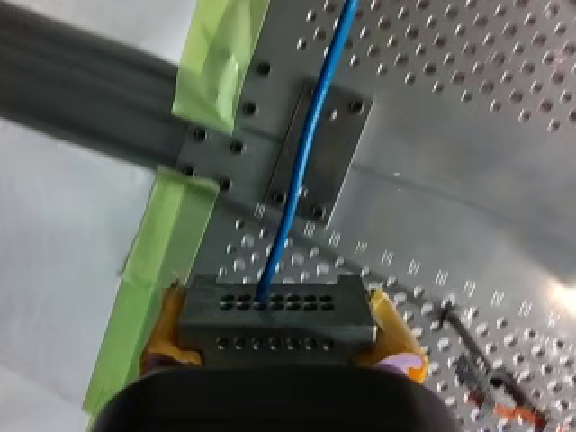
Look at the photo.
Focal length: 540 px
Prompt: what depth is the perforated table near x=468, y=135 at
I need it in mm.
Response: 382 millimetres from the camera.

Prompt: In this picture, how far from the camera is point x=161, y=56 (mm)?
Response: That's 398 millimetres.

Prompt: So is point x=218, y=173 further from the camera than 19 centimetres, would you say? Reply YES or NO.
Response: YES

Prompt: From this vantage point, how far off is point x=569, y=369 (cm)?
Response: 38.4 centimetres, roughly.

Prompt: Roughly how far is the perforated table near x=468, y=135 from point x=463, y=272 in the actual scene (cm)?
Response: Around 9.6 centimetres.

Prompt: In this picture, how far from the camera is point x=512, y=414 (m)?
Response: About 0.233 metres.

